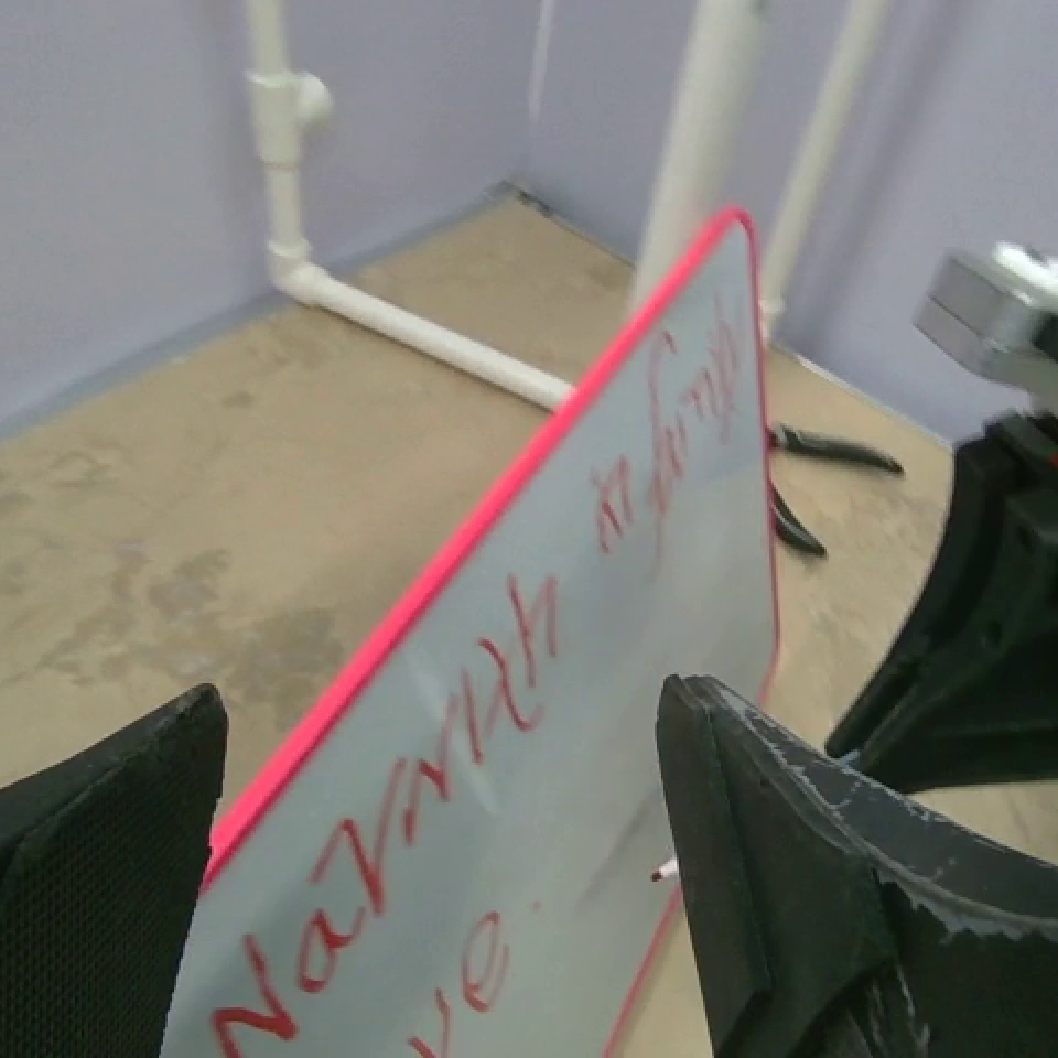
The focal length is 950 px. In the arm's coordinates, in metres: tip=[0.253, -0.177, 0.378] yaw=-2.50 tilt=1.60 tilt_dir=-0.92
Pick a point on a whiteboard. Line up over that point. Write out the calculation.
Whiteboard: at (433, 915)
Going straight down, the gripper lands at: (415, 1018)
Offset right in the picture ≈ 0.003 m
Offset up in the picture ≈ 0.024 m
Picture right, in the arm's axes = (cos(yaw), sin(yaw)) = (cos(-2.50), sin(-2.50)) = (-0.801, -0.598)
Picture up, in the arm's axes = (-sin(yaw), cos(yaw)) = (0.598, -0.801)
Move = offset right · picture right + offset up · picture up = 0.003 · (-0.801, -0.598) + 0.024 · (0.598, -0.801) = (0.012, -0.021) m
New position = tip + move = (0.253, -0.177) + (0.012, -0.021) = (0.265, -0.198) m
Length of the move = √(0.012² + (-0.021)²) = 0.024 m
Lined up already (within 0.02 m)? 0.024 ≥ 0.02, so no
